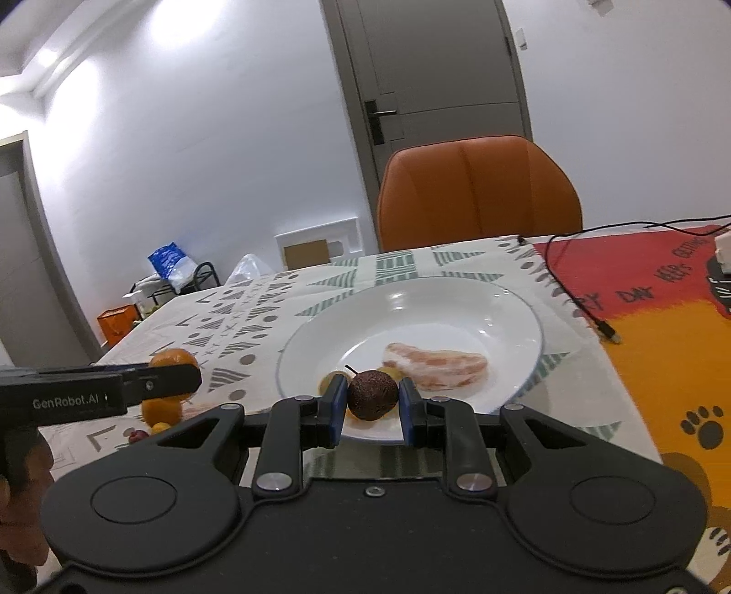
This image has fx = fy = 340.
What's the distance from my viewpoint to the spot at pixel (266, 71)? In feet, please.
4.6
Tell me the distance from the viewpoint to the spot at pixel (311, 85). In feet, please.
4.7
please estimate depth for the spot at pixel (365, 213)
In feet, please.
5.6
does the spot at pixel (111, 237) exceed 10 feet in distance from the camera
No.
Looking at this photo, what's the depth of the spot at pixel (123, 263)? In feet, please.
6.3
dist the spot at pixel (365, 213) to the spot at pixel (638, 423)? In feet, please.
5.4
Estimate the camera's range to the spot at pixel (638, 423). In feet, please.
0.5
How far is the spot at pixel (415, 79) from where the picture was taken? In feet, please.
4.5
